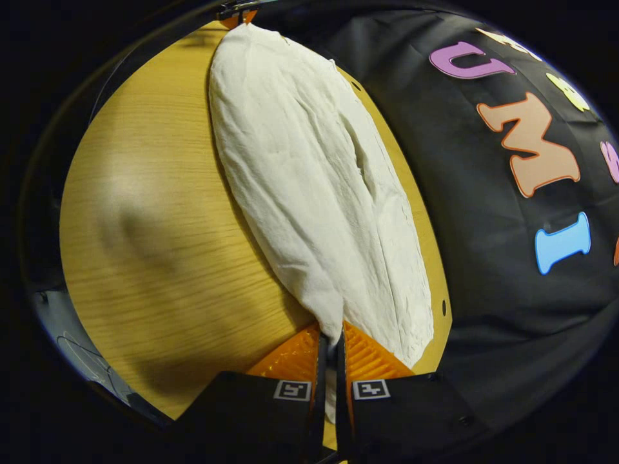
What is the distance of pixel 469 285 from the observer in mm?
524

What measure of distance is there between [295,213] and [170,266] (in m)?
0.088

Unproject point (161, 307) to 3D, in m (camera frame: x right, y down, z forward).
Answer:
(-0.072, 0.039, 0.073)

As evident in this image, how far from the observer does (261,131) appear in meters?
0.134

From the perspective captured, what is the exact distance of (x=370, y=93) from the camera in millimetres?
642

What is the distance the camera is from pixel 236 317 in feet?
0.323

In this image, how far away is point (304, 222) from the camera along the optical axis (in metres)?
0.144

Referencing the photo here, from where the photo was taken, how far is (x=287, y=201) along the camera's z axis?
138 mm

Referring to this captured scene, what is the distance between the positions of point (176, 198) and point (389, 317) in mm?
226

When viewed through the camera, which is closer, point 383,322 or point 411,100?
point 383,322

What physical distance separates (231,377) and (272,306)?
0.058m

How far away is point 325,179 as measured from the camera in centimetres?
18.0

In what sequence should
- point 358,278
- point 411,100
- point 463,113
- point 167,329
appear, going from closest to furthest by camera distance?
point 167,329
point 358,278
point 463,113
point 411,100

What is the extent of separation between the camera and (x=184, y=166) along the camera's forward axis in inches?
3.90

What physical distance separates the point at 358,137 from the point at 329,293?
0.215m

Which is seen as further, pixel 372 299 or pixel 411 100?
pixel 411 100

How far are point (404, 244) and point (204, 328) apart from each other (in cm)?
27.6

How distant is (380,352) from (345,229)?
12.1cm

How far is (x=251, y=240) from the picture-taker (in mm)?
123

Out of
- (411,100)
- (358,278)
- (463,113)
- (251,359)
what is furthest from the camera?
(411,100)

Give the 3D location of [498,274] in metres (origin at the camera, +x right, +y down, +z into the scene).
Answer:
(0.602, 0.152, 0.445)

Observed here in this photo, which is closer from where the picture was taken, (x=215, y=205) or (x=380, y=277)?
(x=215, y=205)

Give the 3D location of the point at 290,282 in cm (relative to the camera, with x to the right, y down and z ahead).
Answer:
(-1.2, 3.5, 12.5)
